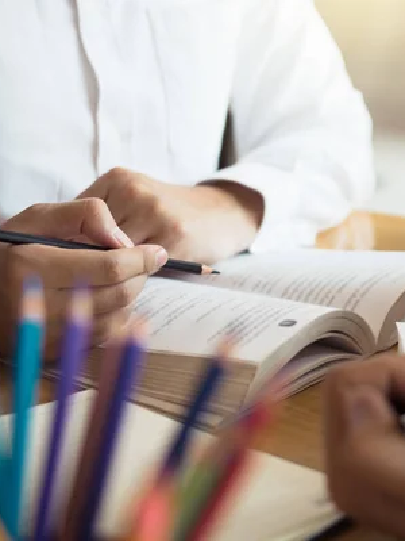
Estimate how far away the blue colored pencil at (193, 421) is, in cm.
36.6
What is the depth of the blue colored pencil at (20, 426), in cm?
38.1
